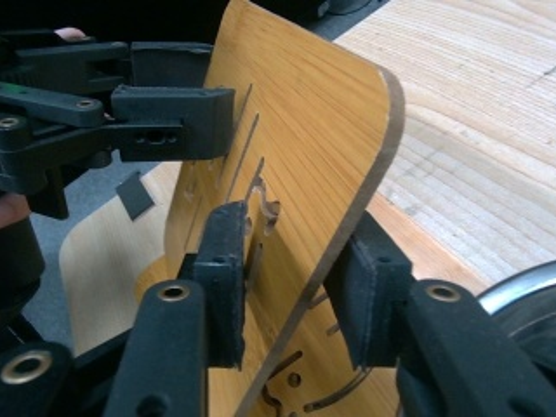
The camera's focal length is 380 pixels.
How far away does the tilted board at (304, 131) sit from the point where this was shot? A rough figure will do.
=> 8 centimetres.
hey which is further back, pixel (270, 292) or pixel (537, 63)
=> Pixel (537, 63).
Please determine how far apart the tilted board at (304, 131) and pixel (537, 63) are. A rough figure will do.
=> 21 centimetres.
How far away from the viewer does pixel (466, 63) sit? A rough figure will do.
=> 24 centimetres.
What's the as-the-crow-flies distance from pixel (381, 143) to pixel (466, 63)? A rough figure will do.
=> 22 centimetres.
